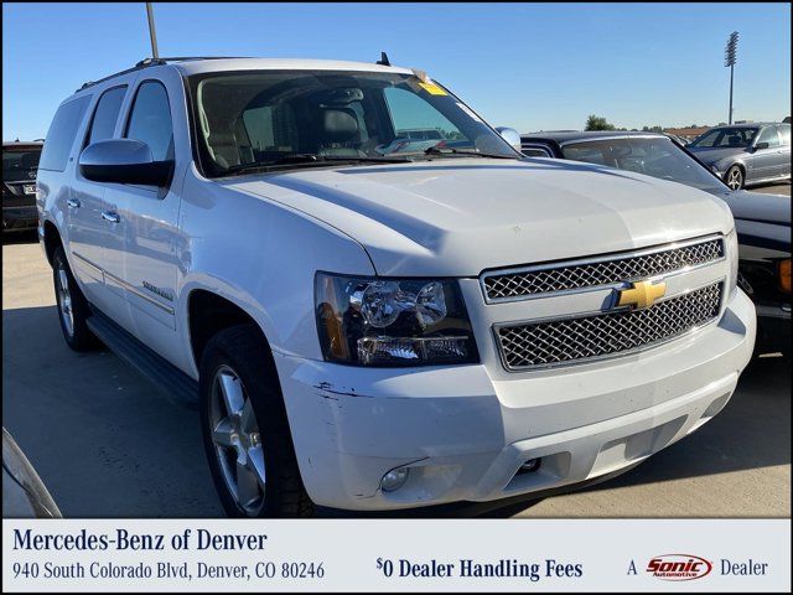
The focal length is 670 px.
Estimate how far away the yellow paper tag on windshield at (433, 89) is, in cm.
407.0
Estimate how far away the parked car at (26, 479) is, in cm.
183.0
